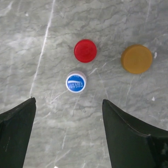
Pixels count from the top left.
I'd like to know the width of the loose red cap at pixel 85,50. A rough figure will do.
Answer:
0.03 m
how far is the loose red cap at pixel 85,50 from the blue cap at pixel 76,82 in real life
A rough figure will do.
Answer:
0.05 m
